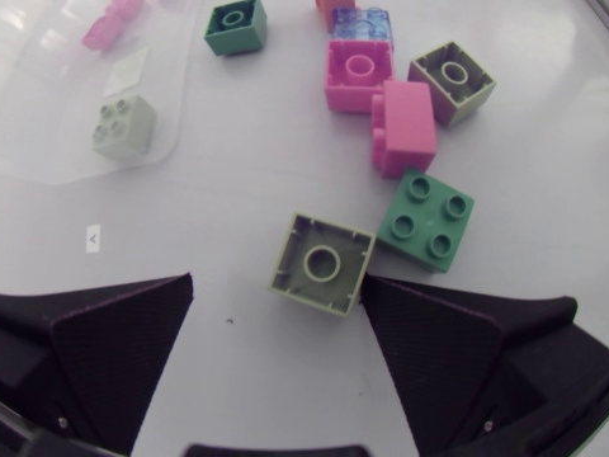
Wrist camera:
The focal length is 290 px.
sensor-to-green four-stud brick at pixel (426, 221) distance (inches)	4.0
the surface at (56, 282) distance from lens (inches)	6.0
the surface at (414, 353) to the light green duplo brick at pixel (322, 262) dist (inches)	1.9
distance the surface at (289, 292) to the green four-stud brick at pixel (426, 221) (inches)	2.2
